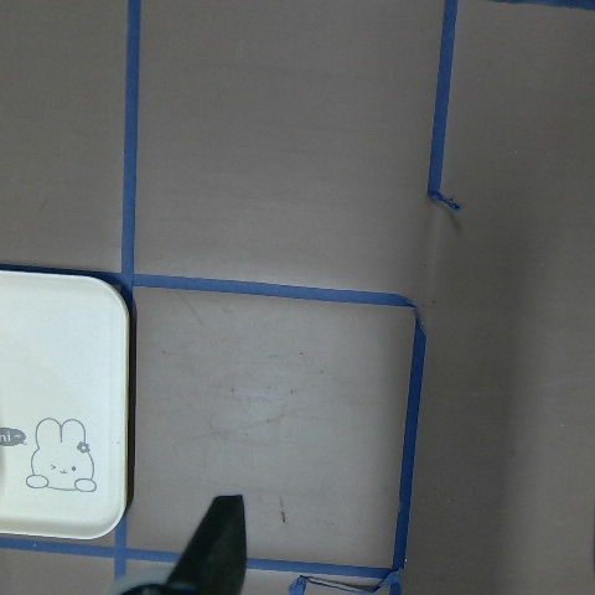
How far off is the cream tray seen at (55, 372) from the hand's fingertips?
roughly 419 millimeters
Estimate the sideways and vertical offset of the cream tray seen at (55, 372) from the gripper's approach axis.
283 millimeters to the left / 37 millimeters down
